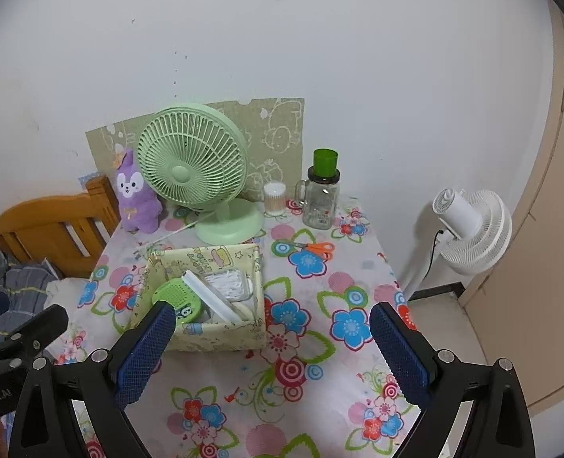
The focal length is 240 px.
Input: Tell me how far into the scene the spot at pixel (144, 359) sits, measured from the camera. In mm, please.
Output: Roughly 73 millimetres.
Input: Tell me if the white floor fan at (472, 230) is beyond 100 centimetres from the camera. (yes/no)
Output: No.
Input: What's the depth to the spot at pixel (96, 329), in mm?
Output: Roughly 359 millimetres.
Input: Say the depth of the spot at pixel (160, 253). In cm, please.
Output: Roughly 39.5 centimetres.
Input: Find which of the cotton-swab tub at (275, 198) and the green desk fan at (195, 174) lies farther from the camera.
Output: The cotton-swab tub.
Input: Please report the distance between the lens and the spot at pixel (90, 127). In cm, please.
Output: Roughly 47.0 centimetres.
